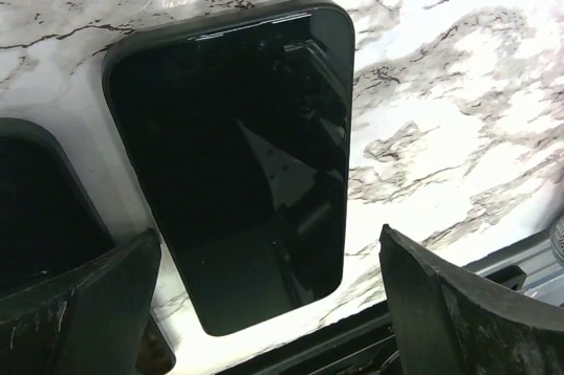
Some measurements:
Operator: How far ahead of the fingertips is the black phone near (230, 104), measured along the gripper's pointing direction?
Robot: 1.5 centimetres
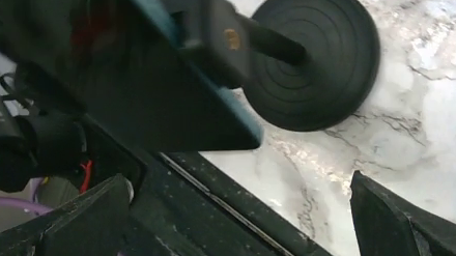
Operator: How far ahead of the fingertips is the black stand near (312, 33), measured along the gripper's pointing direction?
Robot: 16.3 centimetres
